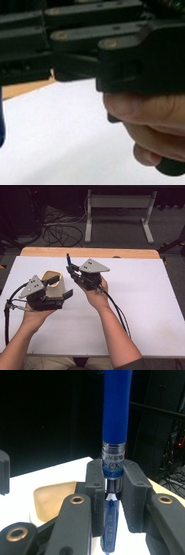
For this image, is the camera closer to the surface at (39, 96) or not, when compared with the surface at (9, 19)? Return a boolean. -> false
What's the straight distance from the surface at (57, 168) over to the surface at (39, 96)? -> It's about 19.4 cm.
Camera-to-surface at (57, 168) range? -> It's 37.0 cm away.
Estimate the camera's range to the surface at (124, 104). -> I'd say 13.5 cm.
If you measured from the camera, would the surface at (89, 148) or the surface at (148, 49) be closer? -> The surface at (148, 49).
depth from camera for the surface at (37, 60) -> Close to 13.1 cm.
Quick check: how far is the surface at (89, 148) from the surface at (148, 49)? -> Somewhere around 30.6 cm.
